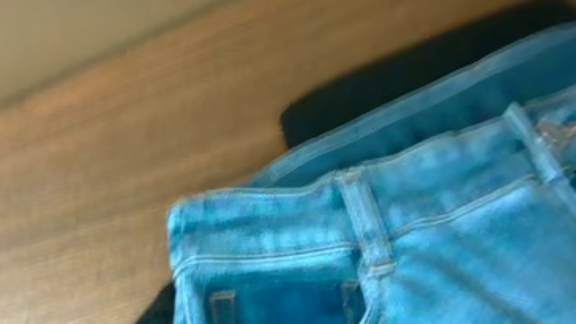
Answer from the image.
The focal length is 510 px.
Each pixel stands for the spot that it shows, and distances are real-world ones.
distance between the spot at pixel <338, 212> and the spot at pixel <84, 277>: 16 centimetres
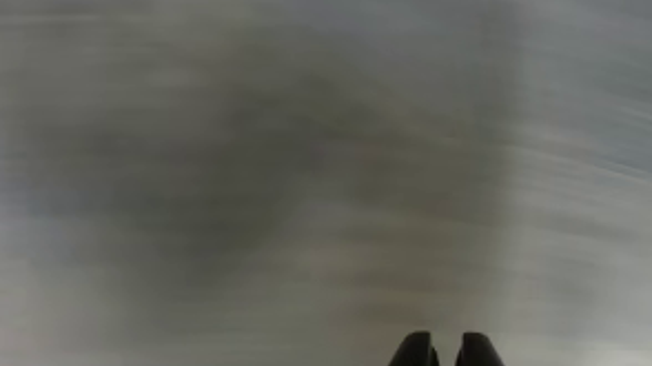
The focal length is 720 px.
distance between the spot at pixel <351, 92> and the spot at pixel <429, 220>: 3 centimetres
